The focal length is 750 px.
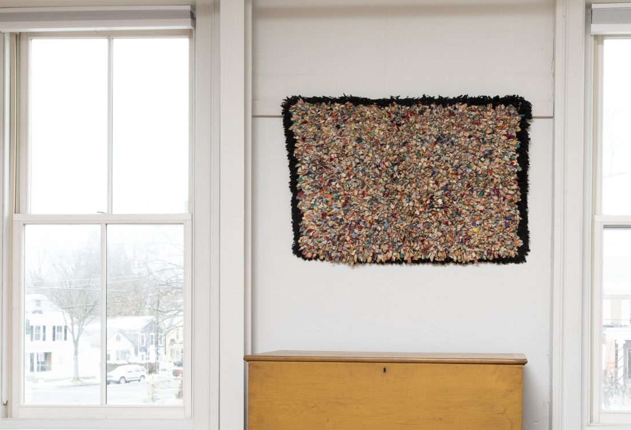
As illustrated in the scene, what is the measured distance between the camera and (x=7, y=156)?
12.9 feet

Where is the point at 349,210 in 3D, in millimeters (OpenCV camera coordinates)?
(163, -11, 3483)

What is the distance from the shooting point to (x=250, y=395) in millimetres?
2899

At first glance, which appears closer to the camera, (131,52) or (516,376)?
(516,376)

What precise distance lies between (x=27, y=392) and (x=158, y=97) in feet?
5.18

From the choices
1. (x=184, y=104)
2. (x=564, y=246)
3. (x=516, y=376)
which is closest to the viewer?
(x=516, y=376)

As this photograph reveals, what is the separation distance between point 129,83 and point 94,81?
0.58ft

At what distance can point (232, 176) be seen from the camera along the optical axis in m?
3.45

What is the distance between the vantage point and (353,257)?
345 centimetres

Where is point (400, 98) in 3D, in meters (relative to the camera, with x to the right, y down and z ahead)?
(0.40, -0.52, 3.52)

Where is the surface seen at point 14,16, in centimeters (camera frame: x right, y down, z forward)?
(-138, -89, 388)

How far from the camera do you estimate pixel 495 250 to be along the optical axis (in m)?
3.34

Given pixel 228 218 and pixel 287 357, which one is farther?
pixel 228 218

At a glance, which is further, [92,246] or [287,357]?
[92,246]

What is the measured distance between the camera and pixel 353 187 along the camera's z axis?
3492mm

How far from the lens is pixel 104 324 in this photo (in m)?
3.76

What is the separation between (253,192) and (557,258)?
4.66ft

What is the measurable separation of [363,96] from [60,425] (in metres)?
2.14

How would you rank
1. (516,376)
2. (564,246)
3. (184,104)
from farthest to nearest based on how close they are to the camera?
(184,104), (564,246), (516,376)

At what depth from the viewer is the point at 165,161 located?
3.83m

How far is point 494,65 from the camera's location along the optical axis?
348cm

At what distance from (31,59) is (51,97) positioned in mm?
211

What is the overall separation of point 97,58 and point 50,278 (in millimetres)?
1095
